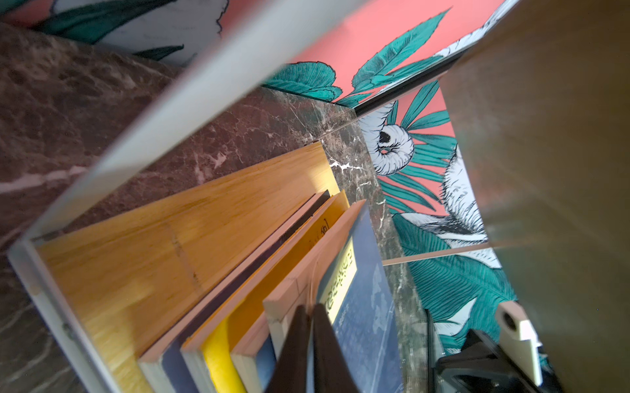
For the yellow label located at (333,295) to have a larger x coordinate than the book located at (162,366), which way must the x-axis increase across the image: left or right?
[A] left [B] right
[B]

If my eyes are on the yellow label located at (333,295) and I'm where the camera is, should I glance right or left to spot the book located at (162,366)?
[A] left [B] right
[A]

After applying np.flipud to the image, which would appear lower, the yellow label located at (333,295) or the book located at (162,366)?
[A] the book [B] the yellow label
[B]

